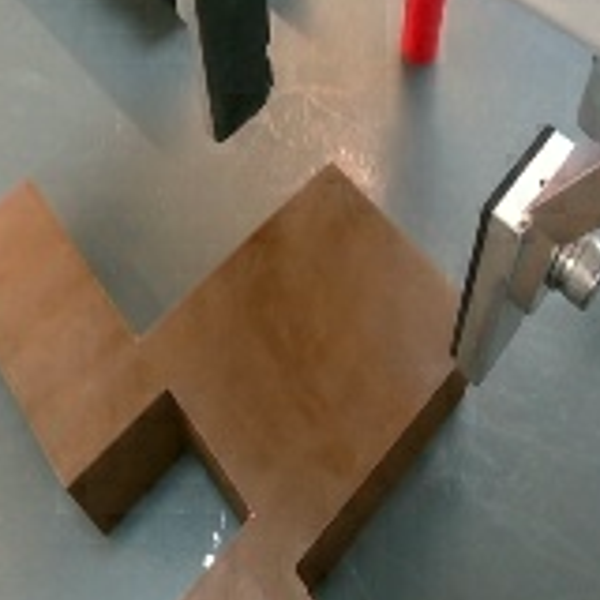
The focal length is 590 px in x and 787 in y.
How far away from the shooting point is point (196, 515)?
0.165m

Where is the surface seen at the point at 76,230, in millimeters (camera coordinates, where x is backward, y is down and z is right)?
(-209, -18, -79)

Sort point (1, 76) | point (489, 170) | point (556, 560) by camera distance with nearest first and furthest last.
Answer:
point (556, 560) → point (489, 170) → point (1, 76)

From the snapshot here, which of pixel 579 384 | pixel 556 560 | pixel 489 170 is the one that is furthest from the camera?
pixel 489 170

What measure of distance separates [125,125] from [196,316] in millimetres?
99

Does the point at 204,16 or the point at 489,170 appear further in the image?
the point at 489,170

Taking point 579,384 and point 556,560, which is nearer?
point 556,560

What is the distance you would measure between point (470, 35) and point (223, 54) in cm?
12.8

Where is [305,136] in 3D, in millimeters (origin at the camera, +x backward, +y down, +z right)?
(-224, -46, 2)

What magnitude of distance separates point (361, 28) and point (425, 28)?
0.104 feet

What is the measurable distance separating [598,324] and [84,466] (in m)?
0.158

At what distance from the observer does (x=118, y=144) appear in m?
0.226

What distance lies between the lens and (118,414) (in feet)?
0.480

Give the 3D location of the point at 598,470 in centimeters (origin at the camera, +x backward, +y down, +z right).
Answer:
(-16.7, 3.7, 8.7)

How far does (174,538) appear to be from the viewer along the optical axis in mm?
163

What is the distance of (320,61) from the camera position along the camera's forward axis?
0.241 m

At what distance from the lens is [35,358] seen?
0.154m

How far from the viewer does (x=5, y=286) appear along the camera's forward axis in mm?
164

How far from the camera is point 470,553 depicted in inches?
6.23

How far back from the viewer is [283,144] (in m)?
0.223

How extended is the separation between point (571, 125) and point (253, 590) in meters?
0.179

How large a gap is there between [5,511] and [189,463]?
0.175 feet
